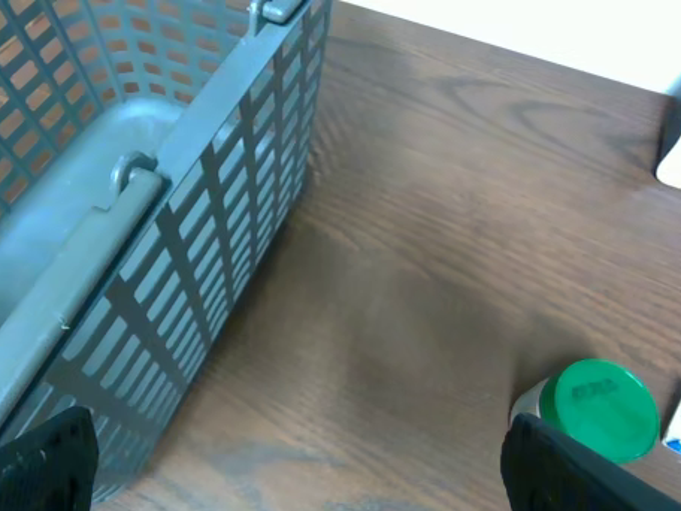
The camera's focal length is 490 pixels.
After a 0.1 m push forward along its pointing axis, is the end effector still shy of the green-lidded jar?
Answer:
yes
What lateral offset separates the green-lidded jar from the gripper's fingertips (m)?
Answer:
right: 0.19 m
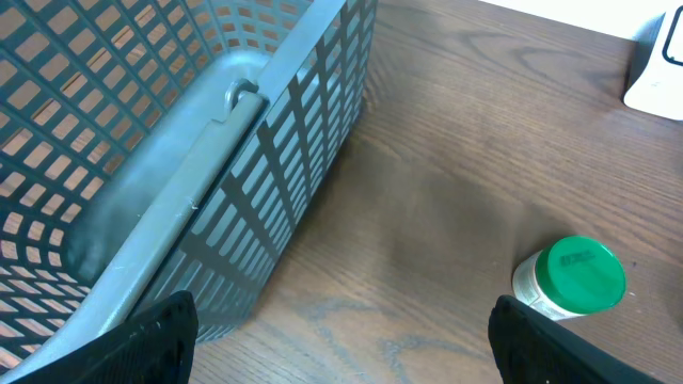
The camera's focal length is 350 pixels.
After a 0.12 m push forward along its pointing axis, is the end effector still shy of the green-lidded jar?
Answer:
yes
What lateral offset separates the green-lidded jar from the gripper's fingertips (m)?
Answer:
right: 0.20 m
